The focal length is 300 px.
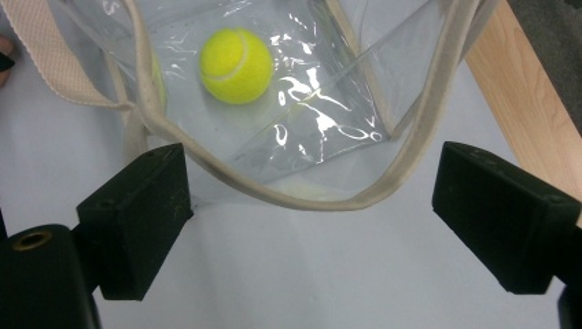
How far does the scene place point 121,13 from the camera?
0.32 m

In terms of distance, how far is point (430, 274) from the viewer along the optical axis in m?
0.29

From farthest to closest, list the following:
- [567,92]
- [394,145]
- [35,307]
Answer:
[567,92]
[394,145]
[35,307]

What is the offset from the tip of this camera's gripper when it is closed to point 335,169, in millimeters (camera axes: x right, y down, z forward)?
(37, -4, 186)

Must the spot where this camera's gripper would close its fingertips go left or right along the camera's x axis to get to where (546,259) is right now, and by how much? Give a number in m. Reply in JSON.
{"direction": "right", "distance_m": 0.051}

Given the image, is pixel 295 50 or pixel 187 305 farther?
pixel 295 50

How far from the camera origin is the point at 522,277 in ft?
0.23

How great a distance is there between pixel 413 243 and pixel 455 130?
0.409 feet

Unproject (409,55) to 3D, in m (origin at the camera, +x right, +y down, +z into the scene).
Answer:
(0.129, -0.119, 0.320)

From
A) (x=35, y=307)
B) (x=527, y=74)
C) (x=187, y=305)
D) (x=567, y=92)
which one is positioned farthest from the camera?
(x=567, y=92)

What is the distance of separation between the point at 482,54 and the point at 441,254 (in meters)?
0.23

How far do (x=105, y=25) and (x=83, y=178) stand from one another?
0.16 m

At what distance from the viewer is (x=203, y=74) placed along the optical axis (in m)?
0.27

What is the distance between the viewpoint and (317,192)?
11.62 inches

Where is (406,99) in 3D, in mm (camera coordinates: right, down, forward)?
(123, -69, 311)

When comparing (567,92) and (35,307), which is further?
(567,92)

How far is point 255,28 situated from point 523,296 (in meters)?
0.38

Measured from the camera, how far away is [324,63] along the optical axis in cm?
31.6

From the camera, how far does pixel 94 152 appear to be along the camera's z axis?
29.3 cm

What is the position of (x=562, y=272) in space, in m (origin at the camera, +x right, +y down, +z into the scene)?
(0.061, 0.024, 0.067)

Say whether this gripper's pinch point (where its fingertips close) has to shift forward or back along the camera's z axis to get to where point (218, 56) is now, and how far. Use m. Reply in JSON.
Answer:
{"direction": "forward", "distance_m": 0.145}

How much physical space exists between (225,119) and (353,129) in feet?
0.43

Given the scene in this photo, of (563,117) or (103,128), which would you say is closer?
(103,128)

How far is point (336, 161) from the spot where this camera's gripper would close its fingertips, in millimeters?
192

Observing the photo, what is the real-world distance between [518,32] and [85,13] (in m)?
0.48

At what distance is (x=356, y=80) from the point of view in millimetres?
314

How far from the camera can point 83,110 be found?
0.986 feet
